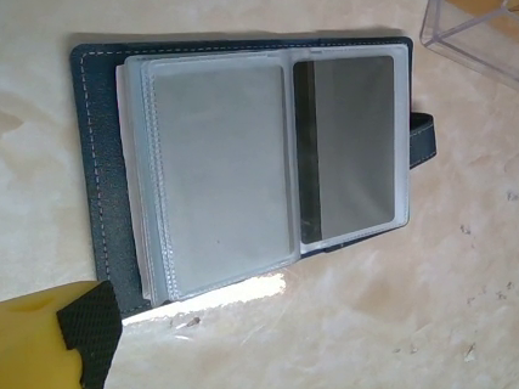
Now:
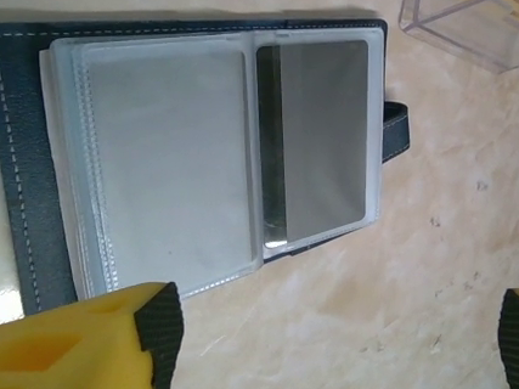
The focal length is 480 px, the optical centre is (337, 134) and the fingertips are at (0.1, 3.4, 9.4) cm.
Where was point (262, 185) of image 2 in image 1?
[299, 186]
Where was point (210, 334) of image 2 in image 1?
[253, 322]
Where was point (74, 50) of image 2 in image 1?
[143, 65]
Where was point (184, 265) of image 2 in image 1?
[230, 254]
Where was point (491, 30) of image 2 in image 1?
[512, 47]
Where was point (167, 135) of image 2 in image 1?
[217, 138]
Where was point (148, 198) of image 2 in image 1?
[201, 193]
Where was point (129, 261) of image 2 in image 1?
[185, 247]
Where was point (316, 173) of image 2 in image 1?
[348, 176]
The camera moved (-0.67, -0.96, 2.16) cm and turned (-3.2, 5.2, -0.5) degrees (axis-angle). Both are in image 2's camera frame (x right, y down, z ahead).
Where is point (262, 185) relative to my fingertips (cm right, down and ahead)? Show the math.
In image 1: (299, 186)
Lens distortion: small
Without the rotation = (299, 186) rotated by (3.2, -5.2, 0.5) degrees = (255, 159)
Parallax in y = 159 - 185 = -26 px
Pixels from centre = 159 - 134 = 25 px
Depth = (focal length × move down - pixels from centre × move ahead) / parallax = (480 × (-0.96) - 25 × 2.16) / (-26) = (-460.8 - 54) / (-26) = -514.8 / (-26) = 19.8 cm
Right of the camera = (x - centre x) × depth / focal length = (262 - 337) × 19.8 / 480 = -3.1 cm
Down from the camera = (y - centre y) × depth / focal length = (185 - 134) × 19.8 / 480 = 2.1 cm
From the fingertips = (right, down, depth) - fingertips = (-3.1, 2.1, 19.8) - (0.1, 3.4, 9.4) = (-3.2, -1.3, 10.4) cm
Is that point where the fingertips would close? no
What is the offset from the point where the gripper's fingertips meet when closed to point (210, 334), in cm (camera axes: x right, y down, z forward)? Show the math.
In image 1: (253, 322)
Lens distortion: small
Without the rotation = (253, 322) rotated by (3.2, -5.2, 0.5) degrees = (208, 294)
Parallax in y = 294 - 334 = -40 px
Pixels from centre = 294 - 134 = 160 px
Depth = (focal length × move down - pixels from centre × move ahead) / parallax = (480 × (-0.96) - 160 × 2.16) / (-40) = (-460.8 - 345.6) / (-40) = -806.4 / (-40) = 20.2 cm
Right of the camera = (x - centre x) × depth / focal length = (210 - 337) × 20.2 / 480 = -5.3 cm
Down from the camera = (y - centre y) × depth / focal length = (334 - 134) × 20.2 / 480 = 8.4 cm
From the fingertips = (right, down, depth) - fingertips = (-5.3, 8.4, 20.2) - (0.1, 3.4, 9.4) = (-5.4, 5.0, 10.8) cm
Is that point where the fingertips would close? no
